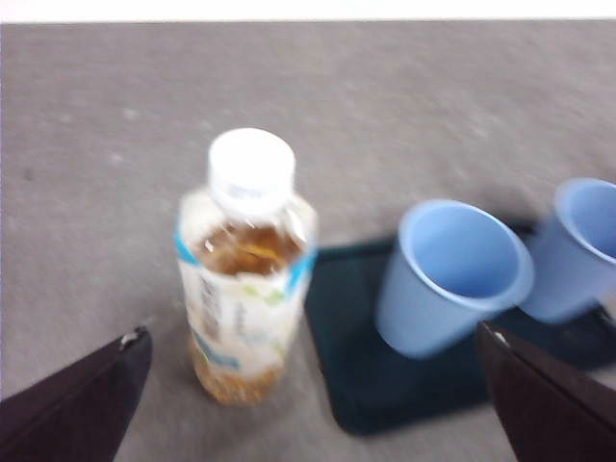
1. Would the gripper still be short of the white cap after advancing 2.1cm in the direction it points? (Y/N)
Y
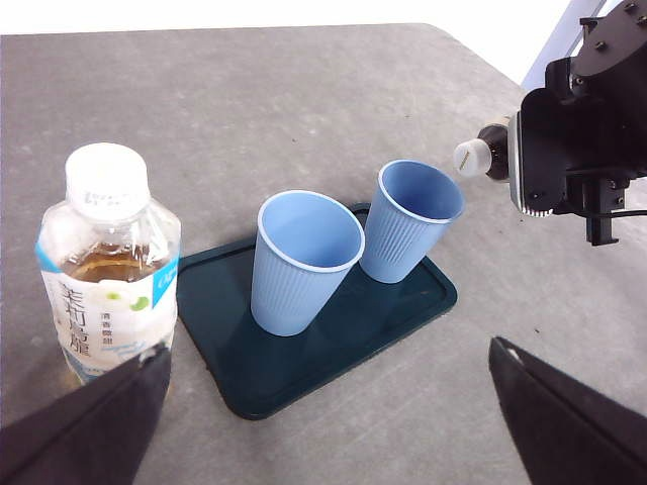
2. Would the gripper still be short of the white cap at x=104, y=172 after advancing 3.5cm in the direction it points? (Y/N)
Y
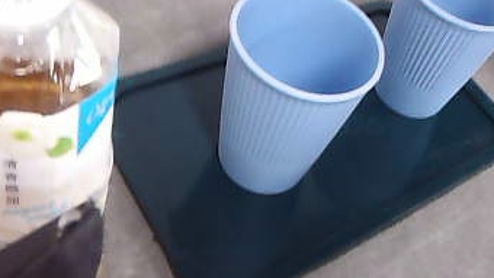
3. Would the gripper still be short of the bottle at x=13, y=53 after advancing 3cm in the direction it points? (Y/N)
Y
